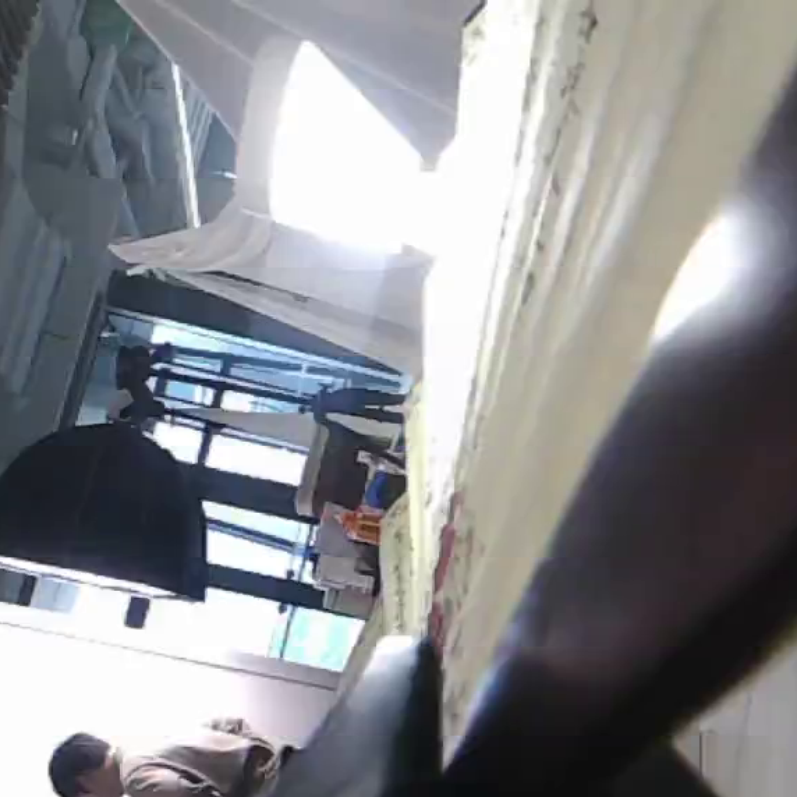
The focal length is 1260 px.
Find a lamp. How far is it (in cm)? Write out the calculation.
Pixel: (89, 520)
Endpoints: (81, 583), (111, 424)
Size in pixels = sqrt((111 - 81)^2 + (583 - 424)^2) = 162 px
Real size ≈ 50.2 cm
Distance from the camera = focal length * real size / size in pixels = 1260 * 50.2 / 162 = 390.4 cm
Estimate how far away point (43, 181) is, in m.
5.556
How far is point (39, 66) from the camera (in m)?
5.287
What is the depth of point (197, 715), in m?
3.884
